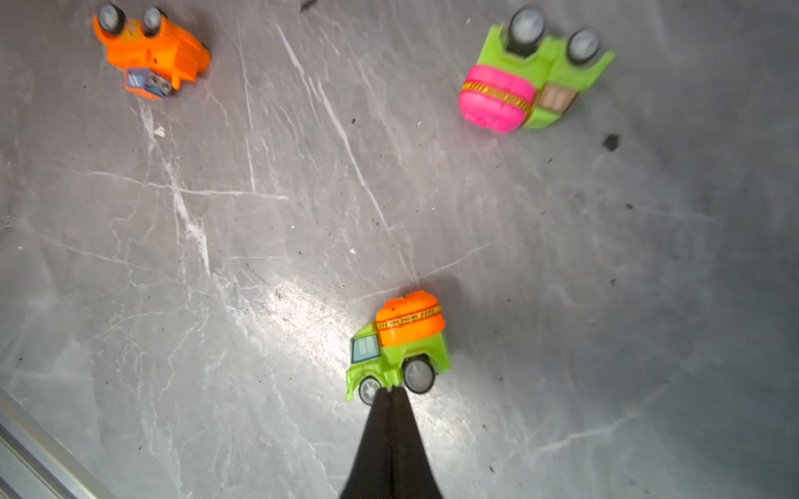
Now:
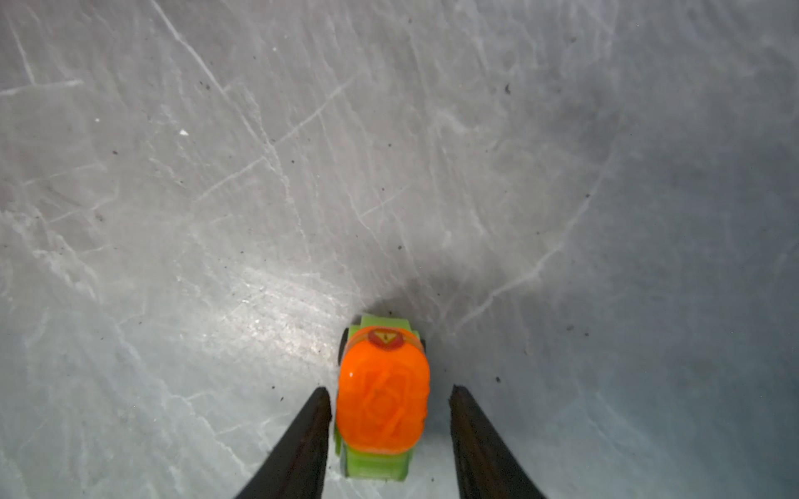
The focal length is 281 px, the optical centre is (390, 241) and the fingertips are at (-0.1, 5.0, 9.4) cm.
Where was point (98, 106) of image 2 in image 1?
[295, 218]
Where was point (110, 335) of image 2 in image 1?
[266, 381]
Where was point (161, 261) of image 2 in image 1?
[316, 338]
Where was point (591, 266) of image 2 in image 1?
[660, 438]
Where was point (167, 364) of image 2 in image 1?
[303, 414]
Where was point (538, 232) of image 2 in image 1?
[618, 399]
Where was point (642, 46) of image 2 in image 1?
[736, 276]
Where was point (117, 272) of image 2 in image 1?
[282, 337]
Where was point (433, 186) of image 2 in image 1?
[537, 340]
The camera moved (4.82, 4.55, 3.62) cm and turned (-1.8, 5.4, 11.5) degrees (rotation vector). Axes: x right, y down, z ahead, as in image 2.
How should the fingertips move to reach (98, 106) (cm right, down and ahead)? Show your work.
Same point in image 1: (295, 218)
Lens distortion: small
Without the rotation = (295, 218) rotated by (1.8, -5.4, -11.5) degrees = (261, 231)
Shift in x = 261 - 98 = 163 px
Pixels from centre = 261 - 390 = -129 px
Depth = (focal length * move right - pixels from centre * move ahead) / shift = (281 * 4.82 - (-129) * 3.62) / 163 = (1354.42 - (-466.98)) / 163 = 1821.4 / 163 = 11.2 cm
Right of the camera ~ -11.7 cm
Down from the camera ~ -5.1 cm
Offset = (right, down, depth) - fingertips = (-11.7, -5.1, 11.2) - (-0.1, 5.0, 9.4) = (-11.6, -10.1, 1.8) cm
Would closing now pinch that exact spot? no
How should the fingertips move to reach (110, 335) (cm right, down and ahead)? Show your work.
Same point in image 1: (266, 381)
Lens distortion: small
Without the rotation = (266, 381) rotated by (1.8, -5.4, -11.5) degrees = (267, 401)
Shift in x = 267 - 110 = 157 px
Pixels from centre = 267 - 390 = -123 px
Depth = (focal length * move right - pixels from centre * move ahead) / shift = (281 * 4.82 - (-123) * 3.62) / 157 = (1354.42 - (-445.26)) / 157 = 1799.68 / 157 = 11.5 cm
Right of the camera ~ -11.5 cm
Down from the camera ~ 3.6 cm
Offset = (right, down, depth) - fingertips = (-11.5, 3.6, 11.5) - (-0.1, 5.0, 9.4) = (-11.4, -1.4, 2.1) cm
Would closing now pinch that exact spot? no
